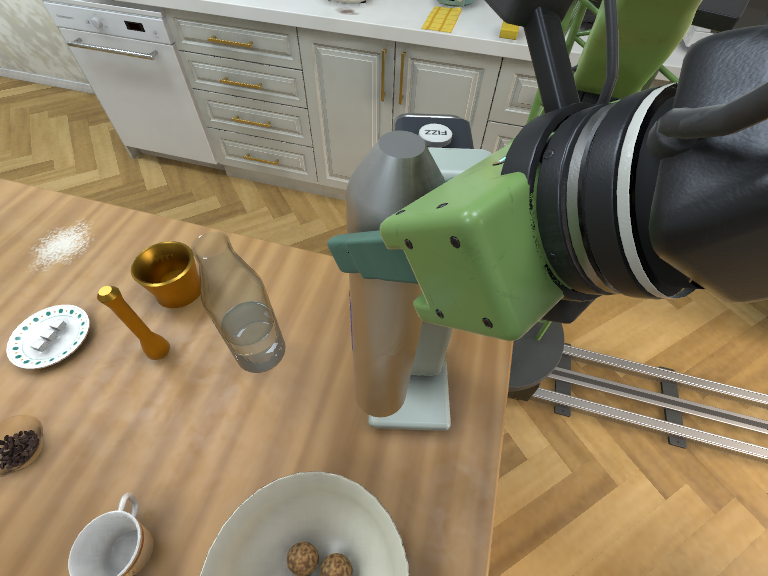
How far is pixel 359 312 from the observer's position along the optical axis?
0.967 feet

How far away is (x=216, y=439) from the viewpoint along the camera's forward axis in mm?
580

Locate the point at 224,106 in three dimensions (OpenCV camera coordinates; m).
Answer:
(-0.774, -0.881, 1.957)

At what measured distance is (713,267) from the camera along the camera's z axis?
0.101m

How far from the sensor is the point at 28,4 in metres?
2.482

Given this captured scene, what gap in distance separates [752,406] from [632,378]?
0.449m

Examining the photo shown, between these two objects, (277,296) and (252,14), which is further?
(252,14)

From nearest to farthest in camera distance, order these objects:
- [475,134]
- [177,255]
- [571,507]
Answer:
1. [177,255]
2. [571,507]
3. [475,134]

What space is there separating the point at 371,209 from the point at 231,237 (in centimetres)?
68.0

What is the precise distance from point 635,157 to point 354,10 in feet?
5.758

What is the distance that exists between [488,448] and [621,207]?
21.43 inches

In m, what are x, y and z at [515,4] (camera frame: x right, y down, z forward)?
(0.043, -0.093, 0.132)

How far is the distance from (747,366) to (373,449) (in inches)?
74.91

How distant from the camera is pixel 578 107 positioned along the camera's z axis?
0.136 meters

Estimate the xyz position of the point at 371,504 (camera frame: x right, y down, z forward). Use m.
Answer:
(-0.014, 0.251, 0.468)

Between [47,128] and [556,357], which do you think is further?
[47,128]

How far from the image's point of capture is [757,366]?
169.0 centimetres

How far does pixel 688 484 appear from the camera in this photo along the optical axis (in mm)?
1411

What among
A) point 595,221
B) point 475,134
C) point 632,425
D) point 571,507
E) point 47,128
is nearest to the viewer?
point 595,221

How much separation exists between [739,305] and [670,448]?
34.68 inches

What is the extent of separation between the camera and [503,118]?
1619 mm

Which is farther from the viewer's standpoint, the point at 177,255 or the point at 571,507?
the point at 571,507

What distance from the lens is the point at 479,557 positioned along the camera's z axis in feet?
1.645
